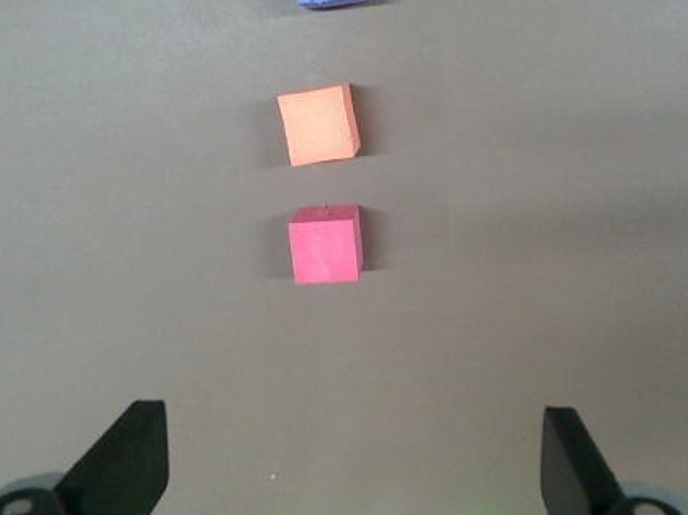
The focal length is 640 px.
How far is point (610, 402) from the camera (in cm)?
68.0
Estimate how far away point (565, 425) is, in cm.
13.7
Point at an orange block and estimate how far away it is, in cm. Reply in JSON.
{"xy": [319, 117], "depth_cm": 56.0}
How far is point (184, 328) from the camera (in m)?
0.669
